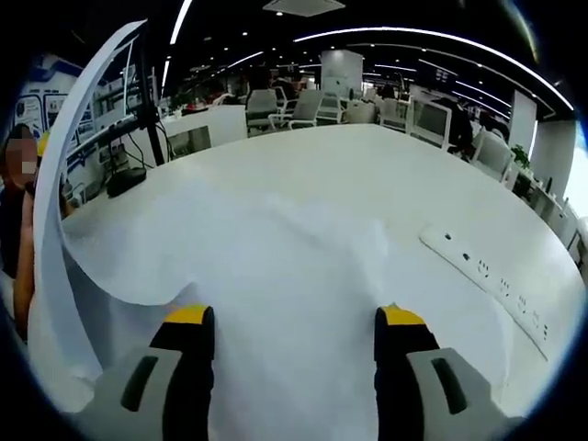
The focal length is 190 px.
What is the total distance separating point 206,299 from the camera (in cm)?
12.8

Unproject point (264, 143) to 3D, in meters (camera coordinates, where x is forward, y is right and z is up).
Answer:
(0.427, -0.072, 0.188)

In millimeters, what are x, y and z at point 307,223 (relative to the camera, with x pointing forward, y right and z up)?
(198, 13, -1)

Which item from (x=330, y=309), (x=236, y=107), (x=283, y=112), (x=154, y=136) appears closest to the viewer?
(x=330, y=309)

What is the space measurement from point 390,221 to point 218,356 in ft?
0.68

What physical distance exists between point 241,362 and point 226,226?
13.6 centimetres

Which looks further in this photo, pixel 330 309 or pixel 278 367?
pixel 330 309

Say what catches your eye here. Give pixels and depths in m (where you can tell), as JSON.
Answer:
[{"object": "power strip", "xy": [478, 277]}, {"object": "white table", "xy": [367, 175], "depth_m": 0.293}]

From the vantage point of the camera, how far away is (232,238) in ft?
0.59

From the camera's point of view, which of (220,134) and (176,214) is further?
(220,134)

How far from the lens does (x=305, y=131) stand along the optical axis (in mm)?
525

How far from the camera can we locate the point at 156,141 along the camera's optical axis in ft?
1.74

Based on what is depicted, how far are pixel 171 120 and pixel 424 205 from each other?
6.549 feet

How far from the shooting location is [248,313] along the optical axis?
121mm

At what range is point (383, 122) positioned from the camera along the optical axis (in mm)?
2721

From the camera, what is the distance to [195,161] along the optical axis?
360 mm

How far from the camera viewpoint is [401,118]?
2516mm

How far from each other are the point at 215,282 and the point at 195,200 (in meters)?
0.14
